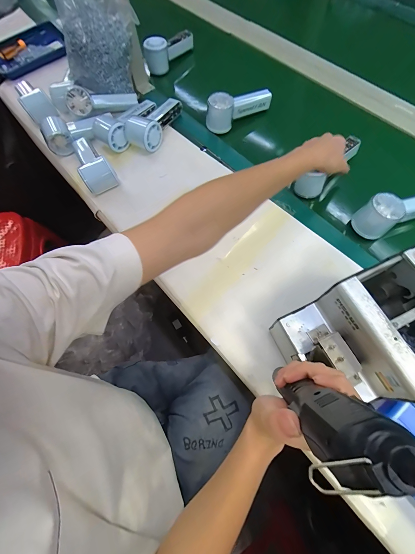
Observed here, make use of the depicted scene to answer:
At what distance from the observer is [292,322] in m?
0.317

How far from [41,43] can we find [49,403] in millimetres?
900

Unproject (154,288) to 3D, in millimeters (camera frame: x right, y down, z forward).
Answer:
(-246, 55, 1176)

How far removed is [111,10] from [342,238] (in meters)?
0.573

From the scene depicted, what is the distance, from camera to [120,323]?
1.103m

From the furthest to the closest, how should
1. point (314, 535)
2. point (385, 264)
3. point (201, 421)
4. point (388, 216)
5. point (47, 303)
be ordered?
1. point (314, 535)
2. point (201, 421)
3. point (388, 216)
4. point (385, 264)
5. point (47, 303)

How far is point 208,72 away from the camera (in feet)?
2.460

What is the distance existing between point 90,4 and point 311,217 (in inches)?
21.41

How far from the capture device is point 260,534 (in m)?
0.766

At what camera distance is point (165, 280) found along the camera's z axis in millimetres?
424

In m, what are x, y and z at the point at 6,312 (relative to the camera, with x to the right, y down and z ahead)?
(-0.147, 0.026, 0.185)

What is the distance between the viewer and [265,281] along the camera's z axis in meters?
0.425

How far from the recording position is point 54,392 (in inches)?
8.77

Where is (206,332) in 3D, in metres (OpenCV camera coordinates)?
(-0.001, 0.088, 0.400)

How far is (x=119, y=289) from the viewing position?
9.63 inches

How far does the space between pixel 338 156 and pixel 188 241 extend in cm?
31.2

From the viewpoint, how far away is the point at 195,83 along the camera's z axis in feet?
2.455

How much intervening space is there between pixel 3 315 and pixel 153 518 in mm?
365

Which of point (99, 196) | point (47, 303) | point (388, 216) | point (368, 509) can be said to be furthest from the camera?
point (99, 196)

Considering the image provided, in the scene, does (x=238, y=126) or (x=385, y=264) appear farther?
(x=238, y=126)

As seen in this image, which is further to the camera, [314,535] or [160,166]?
[314,535]

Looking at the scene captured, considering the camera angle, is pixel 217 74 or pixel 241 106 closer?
pixel 241 106

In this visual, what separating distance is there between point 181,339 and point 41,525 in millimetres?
898
